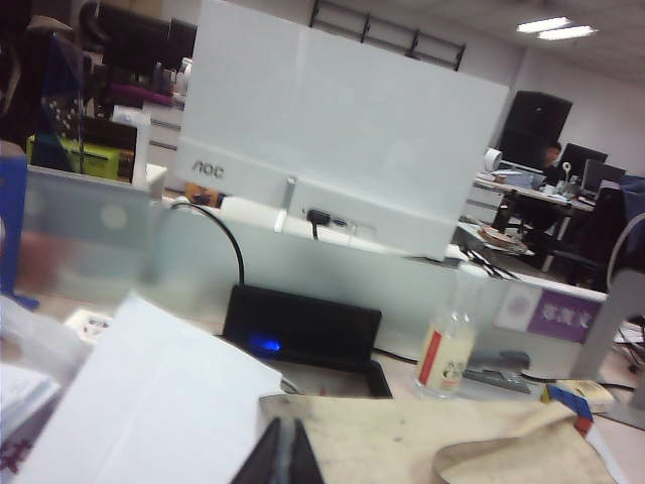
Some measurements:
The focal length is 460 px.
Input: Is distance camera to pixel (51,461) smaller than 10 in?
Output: no
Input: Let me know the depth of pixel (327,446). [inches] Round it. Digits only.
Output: 19
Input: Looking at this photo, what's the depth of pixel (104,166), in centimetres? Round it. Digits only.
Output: 80
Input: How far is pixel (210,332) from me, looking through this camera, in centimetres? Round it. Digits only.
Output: 68
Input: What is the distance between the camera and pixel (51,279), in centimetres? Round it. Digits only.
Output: 66
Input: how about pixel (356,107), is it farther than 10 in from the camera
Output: yes
